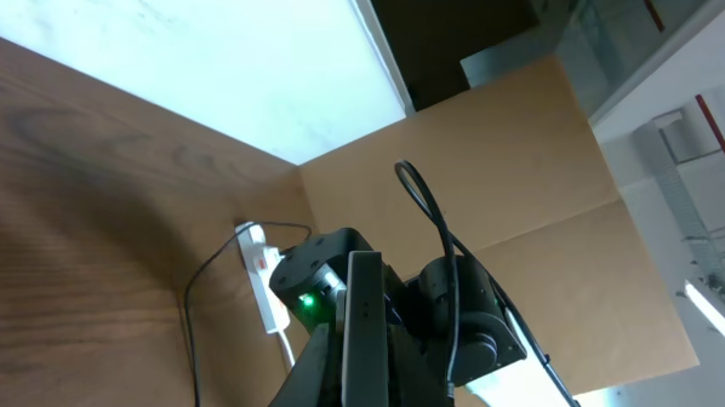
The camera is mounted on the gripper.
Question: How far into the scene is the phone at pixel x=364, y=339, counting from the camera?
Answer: 75 mm

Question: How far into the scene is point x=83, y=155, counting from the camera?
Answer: 485 mm

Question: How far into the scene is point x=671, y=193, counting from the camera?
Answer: 2923 mm

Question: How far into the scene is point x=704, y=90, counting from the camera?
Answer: 2257 mm

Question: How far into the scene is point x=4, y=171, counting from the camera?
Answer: 391 mm

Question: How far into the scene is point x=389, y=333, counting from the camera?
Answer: 88 mm

